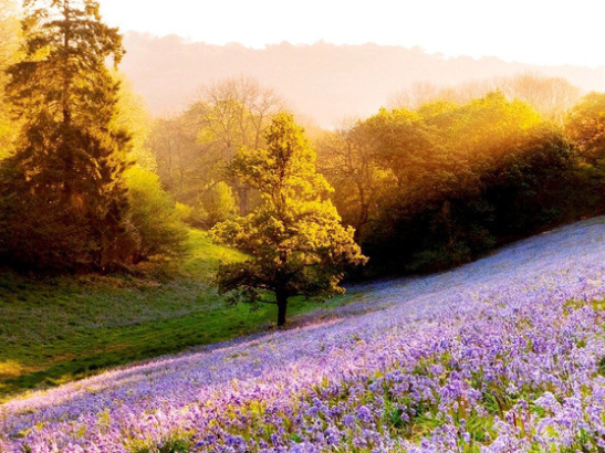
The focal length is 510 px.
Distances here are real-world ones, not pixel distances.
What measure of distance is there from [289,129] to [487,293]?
11.6m

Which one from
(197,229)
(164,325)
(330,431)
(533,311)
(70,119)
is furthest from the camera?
(197,229)

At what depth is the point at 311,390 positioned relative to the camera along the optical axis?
17.7ft

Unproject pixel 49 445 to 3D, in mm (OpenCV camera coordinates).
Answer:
(-2902, 2507, 5650)

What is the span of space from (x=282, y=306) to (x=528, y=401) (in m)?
18.3

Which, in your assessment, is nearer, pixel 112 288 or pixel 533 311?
pixel 533 311

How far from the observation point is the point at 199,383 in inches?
329

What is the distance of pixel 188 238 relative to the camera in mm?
45967

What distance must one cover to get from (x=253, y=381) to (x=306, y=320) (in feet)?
49.5

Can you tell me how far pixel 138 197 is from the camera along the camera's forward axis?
4196 centimetres

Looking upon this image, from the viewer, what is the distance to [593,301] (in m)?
7.20

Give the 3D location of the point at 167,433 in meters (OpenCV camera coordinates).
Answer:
(-1.33, 2.02, 4.94)

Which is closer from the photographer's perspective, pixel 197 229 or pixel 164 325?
pixel 164 325

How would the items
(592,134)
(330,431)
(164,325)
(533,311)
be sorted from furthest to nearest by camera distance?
(592,134)
(164,325)
(533,311)
(330,431)

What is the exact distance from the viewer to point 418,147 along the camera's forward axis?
39935mm

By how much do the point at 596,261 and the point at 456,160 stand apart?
2563 centimetres

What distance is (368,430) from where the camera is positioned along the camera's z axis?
397cm

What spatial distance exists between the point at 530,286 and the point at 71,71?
35225 millimetres

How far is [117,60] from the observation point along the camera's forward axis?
38796 mm

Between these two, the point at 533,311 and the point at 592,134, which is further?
the point at 592,134

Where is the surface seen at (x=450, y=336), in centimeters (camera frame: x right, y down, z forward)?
(180, 135, 657)

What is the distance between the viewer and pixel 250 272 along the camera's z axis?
21.0 m

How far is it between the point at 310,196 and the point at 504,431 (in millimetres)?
19437
